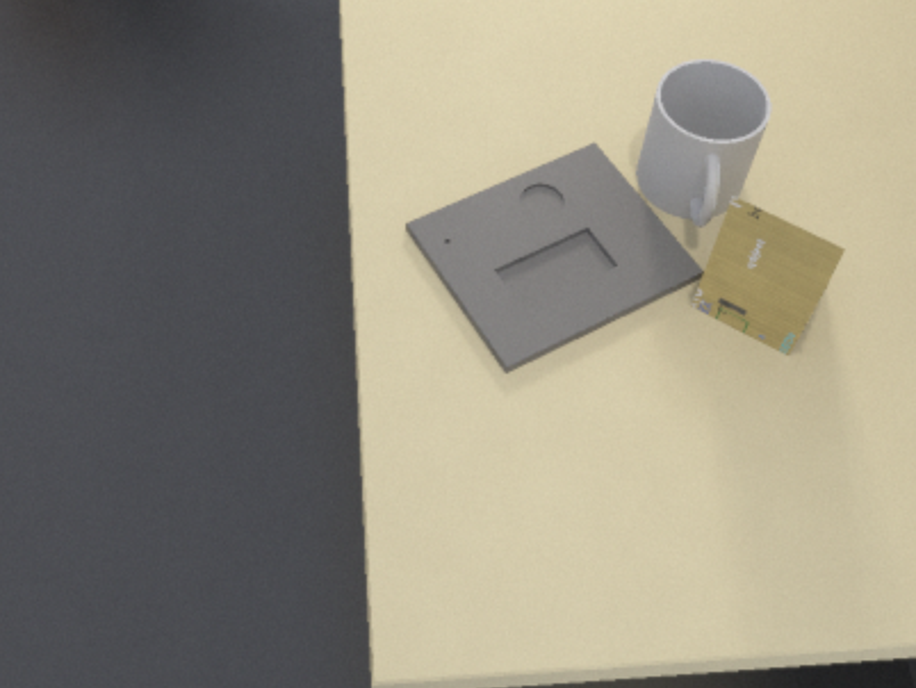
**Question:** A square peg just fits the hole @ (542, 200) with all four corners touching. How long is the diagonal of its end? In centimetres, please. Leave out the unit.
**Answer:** 4

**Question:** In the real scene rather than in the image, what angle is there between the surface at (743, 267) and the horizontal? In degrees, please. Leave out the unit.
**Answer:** 90

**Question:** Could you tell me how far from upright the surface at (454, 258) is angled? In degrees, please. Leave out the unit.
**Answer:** 90

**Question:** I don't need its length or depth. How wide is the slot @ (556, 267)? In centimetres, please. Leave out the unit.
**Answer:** 4

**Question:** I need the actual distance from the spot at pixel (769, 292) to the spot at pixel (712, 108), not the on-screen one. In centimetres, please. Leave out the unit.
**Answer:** 19

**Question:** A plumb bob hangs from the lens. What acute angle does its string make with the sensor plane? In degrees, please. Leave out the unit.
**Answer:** 58

